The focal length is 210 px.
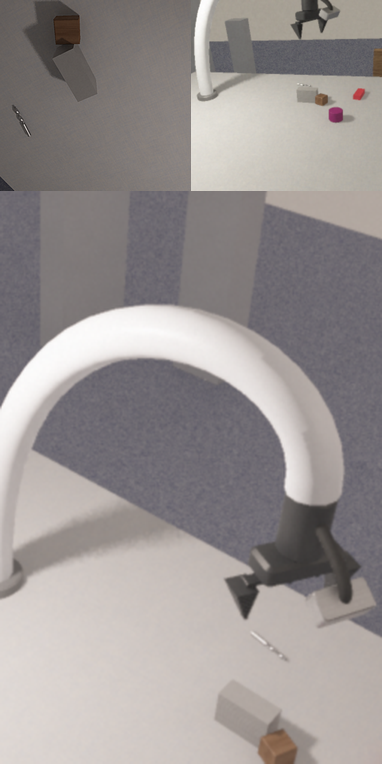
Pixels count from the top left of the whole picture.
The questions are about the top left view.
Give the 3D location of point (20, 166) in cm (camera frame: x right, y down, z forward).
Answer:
(-16.7, 15.7, 46.2)

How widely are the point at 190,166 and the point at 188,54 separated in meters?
0.264

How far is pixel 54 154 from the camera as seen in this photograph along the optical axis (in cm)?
44.7

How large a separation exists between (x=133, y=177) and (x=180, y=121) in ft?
0.569

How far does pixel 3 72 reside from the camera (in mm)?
352

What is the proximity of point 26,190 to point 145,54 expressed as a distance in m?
0.414

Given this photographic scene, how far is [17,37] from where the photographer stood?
325 mm

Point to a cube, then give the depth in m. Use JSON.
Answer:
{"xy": [67, 29], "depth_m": 0.289}

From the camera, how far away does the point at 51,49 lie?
1.104ft

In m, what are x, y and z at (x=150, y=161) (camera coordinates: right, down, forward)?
(0.118, 0.142, 0.465)

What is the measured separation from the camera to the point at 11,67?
1.145 ft

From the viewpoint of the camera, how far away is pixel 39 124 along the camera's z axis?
0.408 m

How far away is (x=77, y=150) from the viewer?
44.3 cm

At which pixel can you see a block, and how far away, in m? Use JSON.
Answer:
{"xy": [75, 71], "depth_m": 0.300}

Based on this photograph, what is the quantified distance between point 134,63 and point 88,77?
91 mm

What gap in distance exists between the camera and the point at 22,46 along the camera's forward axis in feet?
1.089
